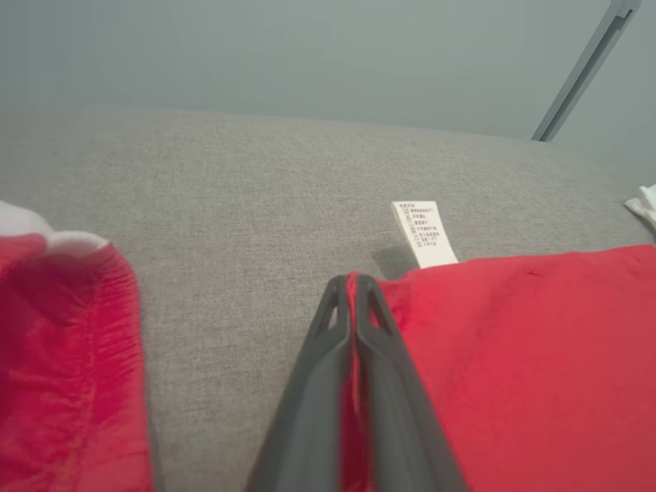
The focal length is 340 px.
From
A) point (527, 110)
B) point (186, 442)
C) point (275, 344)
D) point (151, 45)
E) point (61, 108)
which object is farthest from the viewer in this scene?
point (527, 110)

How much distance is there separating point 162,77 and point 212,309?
0.459 metres

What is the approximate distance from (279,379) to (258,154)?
0.148 metres

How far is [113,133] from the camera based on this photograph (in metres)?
0.215

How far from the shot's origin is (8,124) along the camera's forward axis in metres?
0.209

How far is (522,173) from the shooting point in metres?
0.262

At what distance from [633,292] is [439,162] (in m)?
0.147

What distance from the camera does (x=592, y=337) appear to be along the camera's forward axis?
0.137 meters

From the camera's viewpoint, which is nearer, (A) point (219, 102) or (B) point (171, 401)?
(B) point (171, 401)

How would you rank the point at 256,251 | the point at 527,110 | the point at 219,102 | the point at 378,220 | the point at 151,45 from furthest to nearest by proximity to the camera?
the point at 527,110, the point at 219,102, the point at 151,45, the point at 378,220, the point at 256,251

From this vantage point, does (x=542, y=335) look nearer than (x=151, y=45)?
Yes

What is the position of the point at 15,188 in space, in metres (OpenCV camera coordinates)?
(-0.149, -0.028, 0.167)

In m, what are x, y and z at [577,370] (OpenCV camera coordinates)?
(0.098, 0.049, 0.124)

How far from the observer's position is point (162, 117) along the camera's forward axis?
24.0 centimetres

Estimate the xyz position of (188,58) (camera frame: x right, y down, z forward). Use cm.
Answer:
(-18.6, -25.2, 45.8)

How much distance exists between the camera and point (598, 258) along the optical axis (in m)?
0.176

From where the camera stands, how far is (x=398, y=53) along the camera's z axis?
0.505 m

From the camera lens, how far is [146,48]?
439mm

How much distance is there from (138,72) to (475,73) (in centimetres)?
51.6

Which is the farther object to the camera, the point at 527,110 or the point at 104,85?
the point at 527,110

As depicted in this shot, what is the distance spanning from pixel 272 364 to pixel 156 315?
0.047 meters

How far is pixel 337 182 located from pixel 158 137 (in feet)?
0.381

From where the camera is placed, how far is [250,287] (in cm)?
14.4
